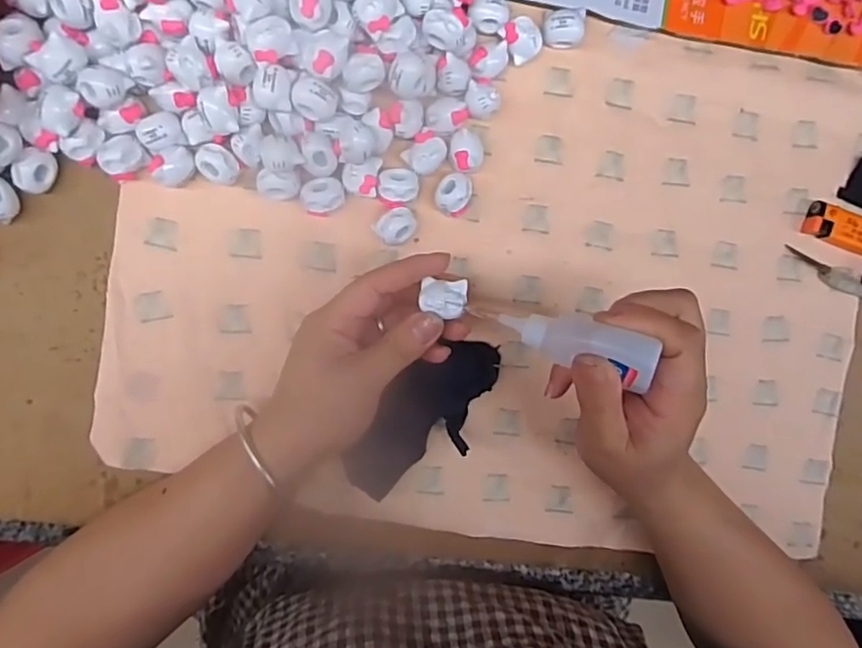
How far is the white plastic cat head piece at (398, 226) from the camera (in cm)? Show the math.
Edges: (373, 226), (417, 226)
Physical size ≈ 2.7 cm
Size in pixels = 417 - 373 = 44 px
Focal length ≈ 580 px
Depth = focal length * physical size / size in pixels = 580 * 2.7 / 44 = 35.6 cm
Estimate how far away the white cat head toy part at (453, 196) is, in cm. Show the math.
Edges: (453, 172), (453, 216)
Physical size ≈ 2.7 cm
Size in pixels = 216 - 172 = 44 px
Depth = focal length * physical size / size in pixels = 580 * 2.7 / 44 = 35.6 cm
